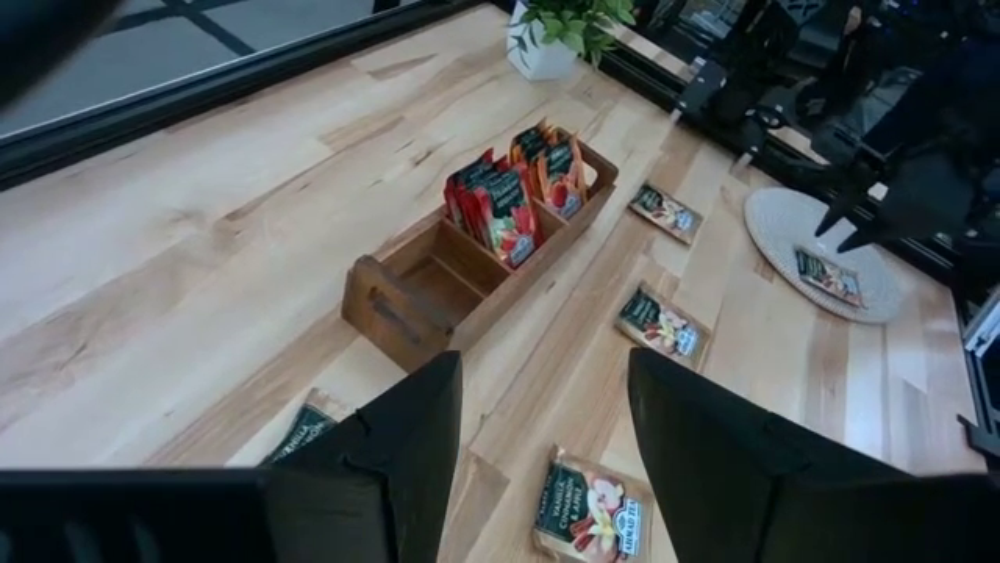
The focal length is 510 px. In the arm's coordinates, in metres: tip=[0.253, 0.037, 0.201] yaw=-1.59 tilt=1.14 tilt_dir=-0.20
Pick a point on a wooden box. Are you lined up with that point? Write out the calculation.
Wooden box: pixel (442, 283)
Going straight down, the gripper lands: below the image
Error right in the image ≈ 0.012 m
Error up in the image ≈ 0.196 m
Image right, in the arm's axes = (cos(yaw), sin(yaw)) = (cos(-1.59), sin(-1.59)) = (-0.019, -1.000)
Image up, in the arm's axes = (-sin(yaw), cos(yaw)) = (1.000, -0.019)
Move = error right × image right + error up × image up = 0.012 × (-0.019, -1.000) + 0.196 × (1.000, -0.019) = (0.196, -0.016) m
New position = tip + move = (0.253, 0.037) + (0.196, -0.016) = (0.449, 0.021) m
Length of the move = √(0.196² + (-0.016)²) = 0.197 m
Lined up (within 0.02 m)? 0.197 ≥ 0.02, so no
